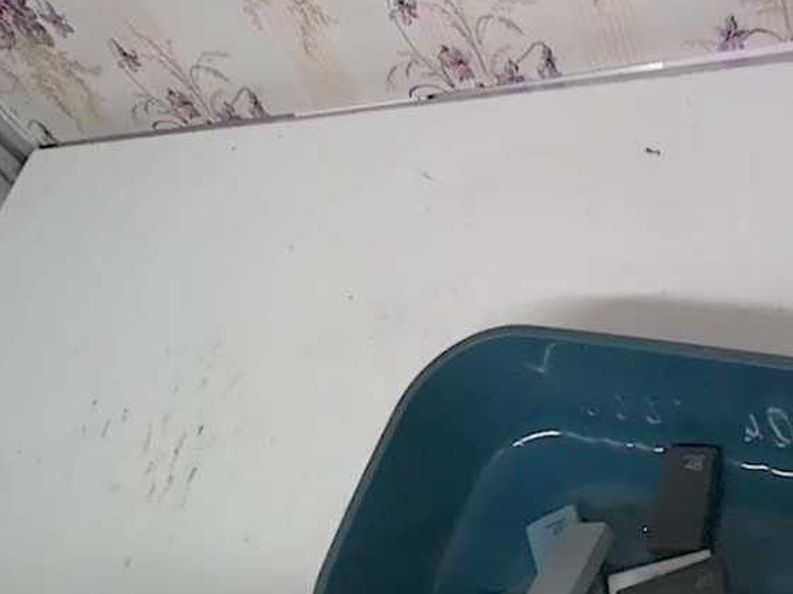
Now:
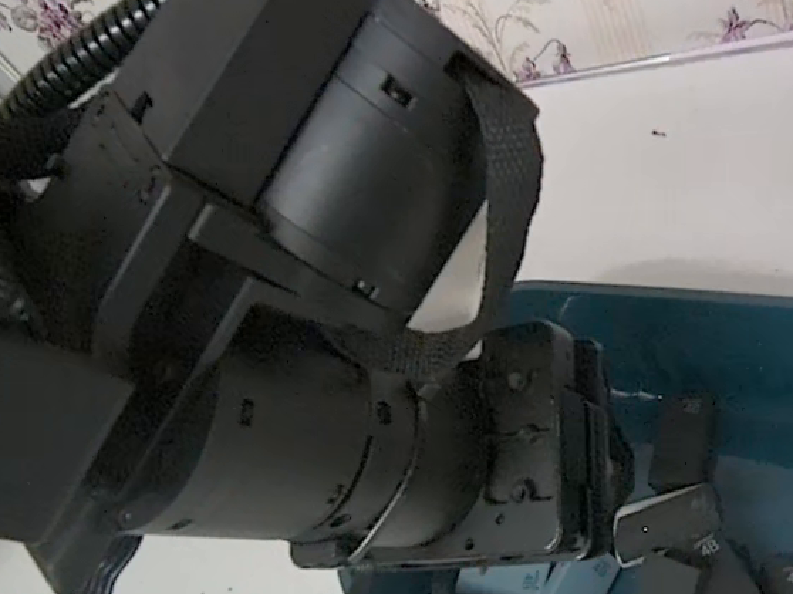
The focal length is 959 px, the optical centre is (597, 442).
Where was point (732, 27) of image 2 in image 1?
[730, 36]
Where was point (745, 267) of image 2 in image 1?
[748, 306]
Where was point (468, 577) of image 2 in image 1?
out of view
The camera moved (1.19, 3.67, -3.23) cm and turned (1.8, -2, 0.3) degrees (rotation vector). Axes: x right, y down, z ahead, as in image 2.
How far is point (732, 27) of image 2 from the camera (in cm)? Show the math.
Same point in image 1: (730, 36)
Lens distortion: small, but non-square pixels can throw off triangulation
Depth by eye ≈ 60.9 cm
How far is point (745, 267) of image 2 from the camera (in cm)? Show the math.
Same point in image 1: (748, 306)
Lens distortion: small, but non-square pixels can throw off triangulation
Depth by eye ≈ 49.3 cm
